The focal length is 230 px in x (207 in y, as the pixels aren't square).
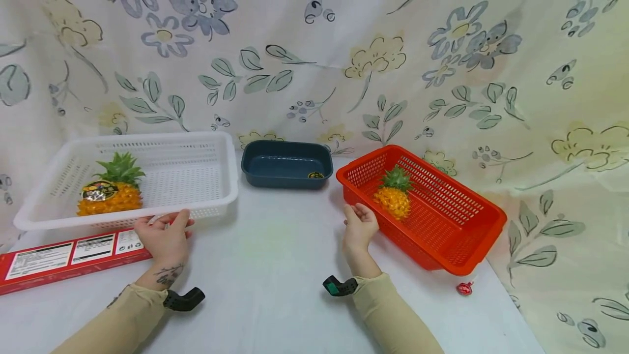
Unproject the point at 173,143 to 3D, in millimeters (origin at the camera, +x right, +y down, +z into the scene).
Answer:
(-387, -101, 630)

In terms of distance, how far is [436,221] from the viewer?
24.67 inches

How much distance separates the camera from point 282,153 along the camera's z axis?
72.0 centimetres

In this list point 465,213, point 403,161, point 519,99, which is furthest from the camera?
point 403,161

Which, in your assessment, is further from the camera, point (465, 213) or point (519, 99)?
point (465, 213)

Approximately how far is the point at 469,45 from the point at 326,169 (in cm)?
46.9

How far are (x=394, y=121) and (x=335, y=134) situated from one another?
171 mm

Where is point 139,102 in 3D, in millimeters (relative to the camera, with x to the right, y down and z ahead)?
(-419, -200, 550)

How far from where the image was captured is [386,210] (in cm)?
53.0

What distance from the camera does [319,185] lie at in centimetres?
66.4

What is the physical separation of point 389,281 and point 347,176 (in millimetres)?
277

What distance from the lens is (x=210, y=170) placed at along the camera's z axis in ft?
2.075

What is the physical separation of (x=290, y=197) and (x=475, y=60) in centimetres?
59.0

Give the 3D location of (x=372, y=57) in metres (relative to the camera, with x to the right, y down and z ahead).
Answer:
(0.126, -0.291, 0.503)

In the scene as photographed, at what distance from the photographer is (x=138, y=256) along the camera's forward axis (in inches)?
17.26

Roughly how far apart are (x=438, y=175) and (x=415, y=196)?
0.096 m

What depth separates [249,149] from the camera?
690 millimetres

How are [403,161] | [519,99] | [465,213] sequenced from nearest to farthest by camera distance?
1. [519,99]
2. [465,213]
3. [403,161]

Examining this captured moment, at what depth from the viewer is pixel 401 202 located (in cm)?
53.4

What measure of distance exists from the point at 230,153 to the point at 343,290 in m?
0.412

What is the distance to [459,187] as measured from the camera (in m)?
0.592
